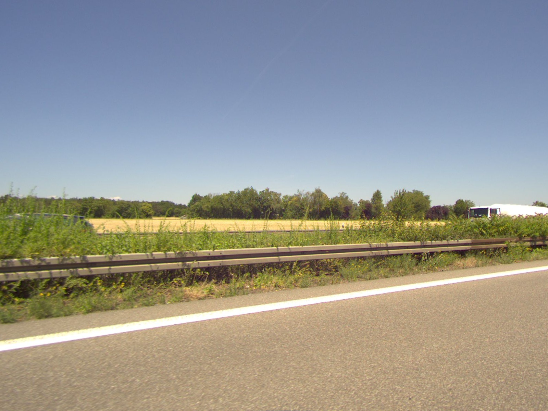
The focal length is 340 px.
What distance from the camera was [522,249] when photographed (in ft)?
37.5

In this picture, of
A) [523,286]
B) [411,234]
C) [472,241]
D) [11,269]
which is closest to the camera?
[11,269]

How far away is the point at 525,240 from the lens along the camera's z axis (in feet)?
37.5

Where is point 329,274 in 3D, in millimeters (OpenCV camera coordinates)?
(1198, 1427, 7195)

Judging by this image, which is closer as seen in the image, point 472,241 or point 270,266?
point 270,266

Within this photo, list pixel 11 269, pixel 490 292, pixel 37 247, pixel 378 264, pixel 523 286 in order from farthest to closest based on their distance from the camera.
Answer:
pixel 378 264, pixel 523 286, pixel 490 292, pixel 37 247, pixel 11 269

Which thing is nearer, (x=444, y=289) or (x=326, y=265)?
(x=444, y=289)

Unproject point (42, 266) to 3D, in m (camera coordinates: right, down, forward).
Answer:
(-3.41, 0.86, 5.13)

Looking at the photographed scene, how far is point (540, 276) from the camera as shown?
767 cm

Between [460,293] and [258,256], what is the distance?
12.5ft

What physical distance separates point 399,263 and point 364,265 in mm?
1374

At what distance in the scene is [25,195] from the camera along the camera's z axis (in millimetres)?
5701

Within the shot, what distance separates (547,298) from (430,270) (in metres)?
2.70

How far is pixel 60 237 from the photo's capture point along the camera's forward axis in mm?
5309

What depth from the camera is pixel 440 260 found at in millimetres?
9134

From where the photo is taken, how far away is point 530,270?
846 cm

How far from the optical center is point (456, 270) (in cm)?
826

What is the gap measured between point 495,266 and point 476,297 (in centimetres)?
413

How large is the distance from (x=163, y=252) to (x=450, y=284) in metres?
5.56

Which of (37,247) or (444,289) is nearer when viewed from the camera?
(37,247)

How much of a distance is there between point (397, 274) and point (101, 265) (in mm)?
6005

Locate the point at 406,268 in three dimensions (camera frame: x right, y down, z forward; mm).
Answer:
(3321, 1510, 8290)

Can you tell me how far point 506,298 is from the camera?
5692 mm
